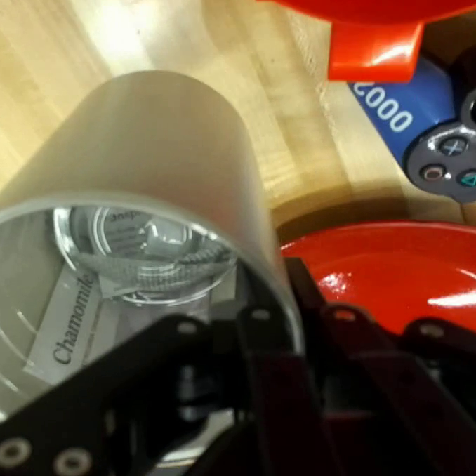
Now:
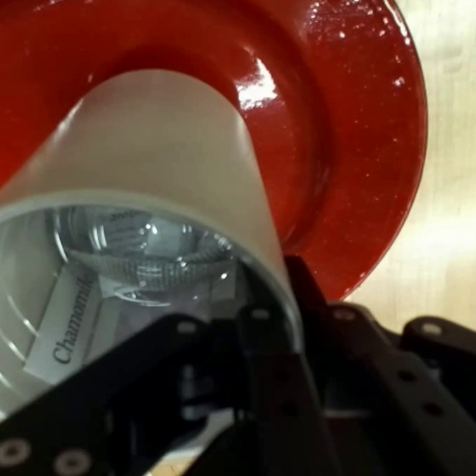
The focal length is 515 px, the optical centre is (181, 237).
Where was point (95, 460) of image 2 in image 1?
on the gripper
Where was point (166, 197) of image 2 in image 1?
moved
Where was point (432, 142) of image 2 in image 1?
out of view
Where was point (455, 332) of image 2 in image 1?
on the gripper
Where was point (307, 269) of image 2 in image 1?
on the gripper
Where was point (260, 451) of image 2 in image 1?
on the gripper
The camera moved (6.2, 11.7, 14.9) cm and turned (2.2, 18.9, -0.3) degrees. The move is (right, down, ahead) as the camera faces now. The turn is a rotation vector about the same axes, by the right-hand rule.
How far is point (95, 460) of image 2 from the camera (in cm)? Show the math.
Match in image 1: it moves with the camera, so can't triangulate
Estimated depth ≈ 8.3 cm
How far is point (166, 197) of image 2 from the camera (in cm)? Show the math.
Match in image 1: it moved, so can't triangulate
Estimated depth ≈ 12.2 cm
